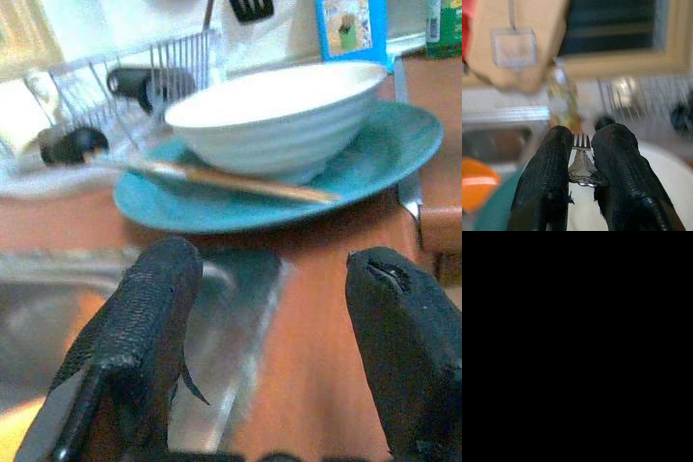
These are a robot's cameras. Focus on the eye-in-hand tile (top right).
Looking through the camera, the spot at pixel x=510, y=11 is about 572 millimeters away.
Measured from the camera, the spot at pixel x=621, y=94 is 516 millimeters away.
Relative to the camera, the spot at pixel x=663, y=33 sits at a depth of 653 millimeters.
The spot at pixel x=522, y=109 sits 654 millimeters from the camera.
The picture puts the spot at pixel x=537, y=41 at a depth of 588 millimeters.
The segment joining the spot at pixel x=522, y=109 and the spot at pixel x=560, y=26 has a length of 297 millimeters.
The picture puts the spot at pixel x=560, y=26 at a depth of 605 millimeters.
In this image, the depth of the spot at pixel x=672, y=24 is roughly 630 millimeters.
